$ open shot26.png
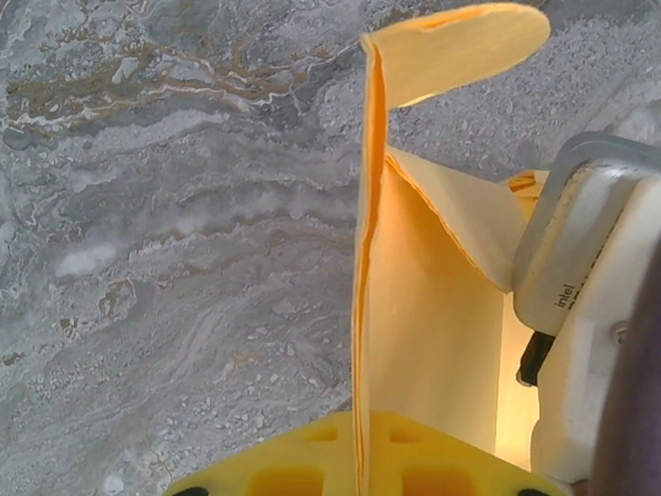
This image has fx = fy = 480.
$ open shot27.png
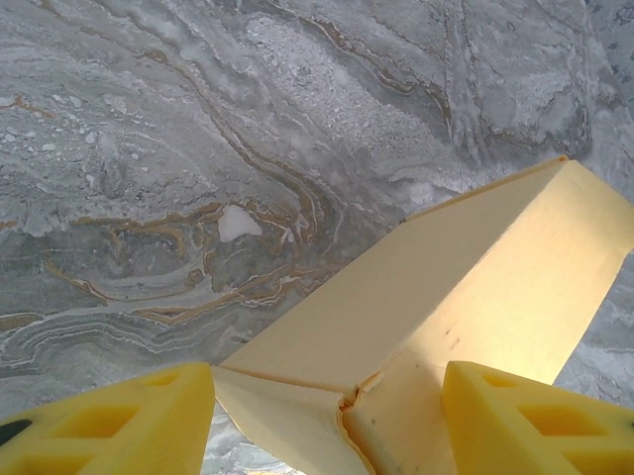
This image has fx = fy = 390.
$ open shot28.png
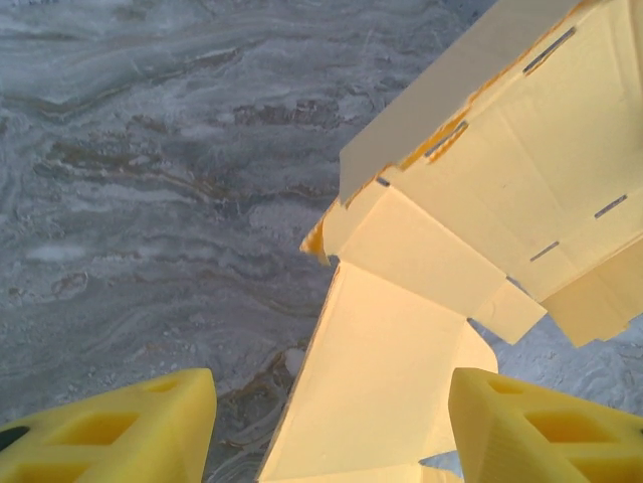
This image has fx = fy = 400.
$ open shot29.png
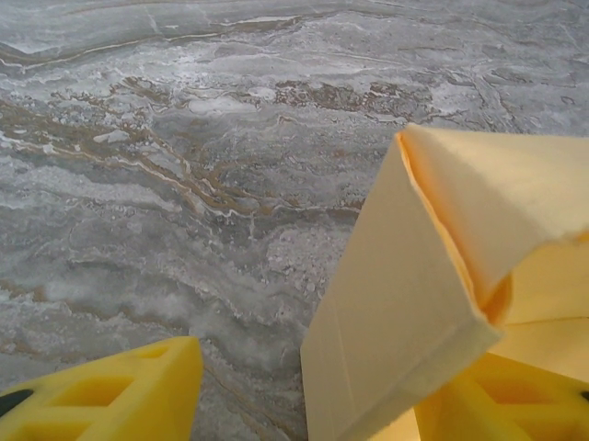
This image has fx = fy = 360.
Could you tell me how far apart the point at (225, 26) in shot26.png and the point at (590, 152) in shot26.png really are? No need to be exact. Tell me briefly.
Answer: Around 8 in.
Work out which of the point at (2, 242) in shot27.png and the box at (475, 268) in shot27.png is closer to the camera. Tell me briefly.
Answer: The box at (475, 268) in shot27.png.
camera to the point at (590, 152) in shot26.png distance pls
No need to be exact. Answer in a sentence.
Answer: The point at (590, 152) in shot26.png sits about 4 in away.
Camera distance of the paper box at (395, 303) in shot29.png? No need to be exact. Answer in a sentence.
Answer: I'd estimate 3 in.
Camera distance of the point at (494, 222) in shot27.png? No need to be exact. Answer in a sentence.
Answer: Its depth is about 6 in.
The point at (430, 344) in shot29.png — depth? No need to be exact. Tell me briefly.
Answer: Maybe 2 in.
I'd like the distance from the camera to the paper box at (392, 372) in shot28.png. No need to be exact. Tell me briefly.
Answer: Close to 9 in.
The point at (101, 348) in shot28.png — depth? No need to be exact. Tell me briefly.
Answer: Around 10 in.
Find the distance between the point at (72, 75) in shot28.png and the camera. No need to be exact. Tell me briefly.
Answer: 13 in or so.
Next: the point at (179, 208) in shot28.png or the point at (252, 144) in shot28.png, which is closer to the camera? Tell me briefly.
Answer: the point at (179, 208) in shot28.png
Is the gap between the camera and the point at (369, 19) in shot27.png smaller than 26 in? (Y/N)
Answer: Y
